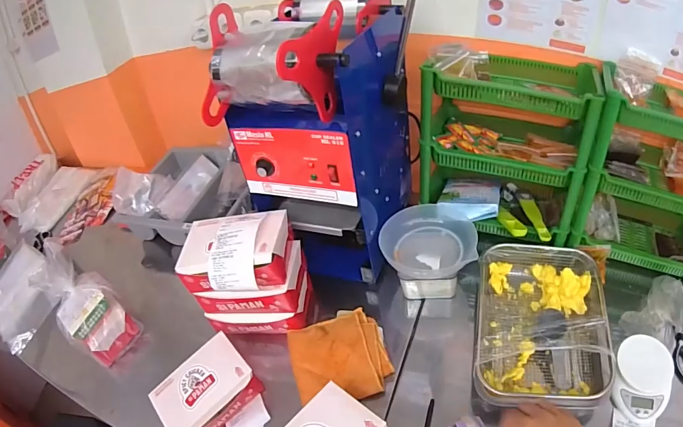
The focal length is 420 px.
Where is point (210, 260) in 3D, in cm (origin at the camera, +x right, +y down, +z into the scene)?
(-20.4, 6.3, 62.7)

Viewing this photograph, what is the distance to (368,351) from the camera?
638mm

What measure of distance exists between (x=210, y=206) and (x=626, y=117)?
0.84 meters

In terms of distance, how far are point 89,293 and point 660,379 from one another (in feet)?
3.50

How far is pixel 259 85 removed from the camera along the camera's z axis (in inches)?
19.79

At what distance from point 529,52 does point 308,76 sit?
46.9 centimetres

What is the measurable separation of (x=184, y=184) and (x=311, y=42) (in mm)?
639

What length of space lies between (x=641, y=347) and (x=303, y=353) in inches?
21.89

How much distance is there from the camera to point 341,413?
1.734 ft

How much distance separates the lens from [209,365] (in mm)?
634

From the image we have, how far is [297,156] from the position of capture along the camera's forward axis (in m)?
0.61

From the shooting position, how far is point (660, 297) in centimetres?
57.5

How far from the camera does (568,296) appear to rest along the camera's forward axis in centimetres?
62.6

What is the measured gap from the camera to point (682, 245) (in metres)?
0.69

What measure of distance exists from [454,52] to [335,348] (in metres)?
0.53

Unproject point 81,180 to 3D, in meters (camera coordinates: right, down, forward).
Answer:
(-0.990, -0.174, 1.365)

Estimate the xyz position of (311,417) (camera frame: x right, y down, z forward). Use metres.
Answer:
(-0.052, 0.273, 0.533)

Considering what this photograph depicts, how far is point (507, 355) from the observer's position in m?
0.60
